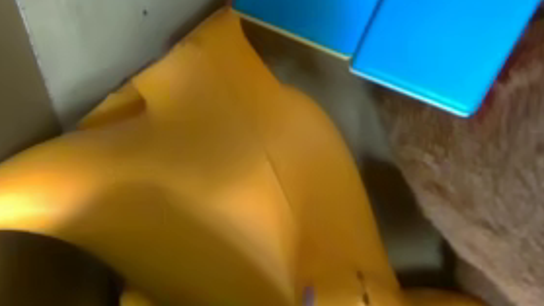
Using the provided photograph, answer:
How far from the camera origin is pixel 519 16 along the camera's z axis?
0.376 ft

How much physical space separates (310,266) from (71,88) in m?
0.093

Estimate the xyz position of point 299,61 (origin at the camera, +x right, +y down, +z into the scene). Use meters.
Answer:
(0.006, -0.023, 0.165)

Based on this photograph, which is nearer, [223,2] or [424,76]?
[424,76]

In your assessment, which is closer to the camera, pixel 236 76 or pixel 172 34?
pixel 236 76

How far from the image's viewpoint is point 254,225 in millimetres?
119

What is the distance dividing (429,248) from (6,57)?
0.405 feet

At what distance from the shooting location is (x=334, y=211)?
0.124 meters

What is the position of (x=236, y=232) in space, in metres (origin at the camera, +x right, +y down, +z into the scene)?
(-0.007, 0.015, 0.119)

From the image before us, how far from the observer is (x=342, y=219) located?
12.4 centimetres

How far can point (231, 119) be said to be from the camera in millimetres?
122

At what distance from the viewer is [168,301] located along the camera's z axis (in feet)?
0.411

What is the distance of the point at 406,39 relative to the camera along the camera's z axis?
11.6 cm

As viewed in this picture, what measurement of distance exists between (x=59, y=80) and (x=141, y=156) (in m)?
0.069

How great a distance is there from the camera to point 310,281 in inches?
4.59

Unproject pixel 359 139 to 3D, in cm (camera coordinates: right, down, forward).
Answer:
(2.2, -0.4, 17.1)

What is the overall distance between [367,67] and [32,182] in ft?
0.214

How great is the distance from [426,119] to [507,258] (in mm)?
29

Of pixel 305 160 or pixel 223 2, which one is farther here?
pixel 223 2

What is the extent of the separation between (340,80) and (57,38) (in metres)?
0.078

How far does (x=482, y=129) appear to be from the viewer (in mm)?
119
